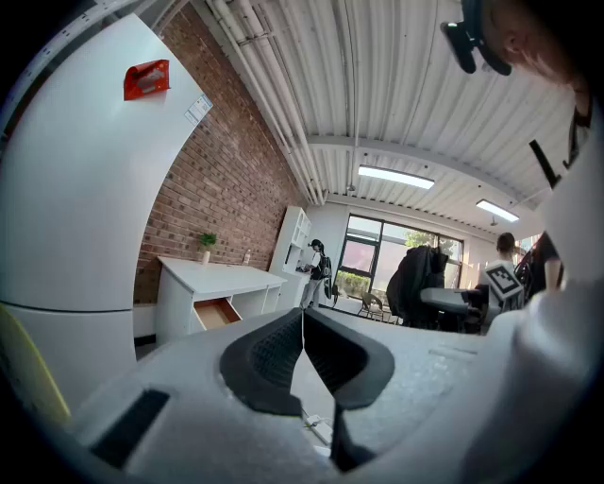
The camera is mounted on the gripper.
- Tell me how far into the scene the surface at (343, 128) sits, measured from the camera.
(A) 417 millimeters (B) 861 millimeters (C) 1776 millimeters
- C
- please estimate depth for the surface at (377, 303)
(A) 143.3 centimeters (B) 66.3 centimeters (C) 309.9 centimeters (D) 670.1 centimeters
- C
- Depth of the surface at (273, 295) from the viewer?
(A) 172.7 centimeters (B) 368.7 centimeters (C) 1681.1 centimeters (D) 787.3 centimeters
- A
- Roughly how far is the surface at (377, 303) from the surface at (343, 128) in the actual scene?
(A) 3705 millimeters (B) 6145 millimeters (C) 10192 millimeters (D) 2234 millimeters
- A
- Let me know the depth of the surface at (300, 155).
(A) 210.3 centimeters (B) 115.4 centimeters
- A
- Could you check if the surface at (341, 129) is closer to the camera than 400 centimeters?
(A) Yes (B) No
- A
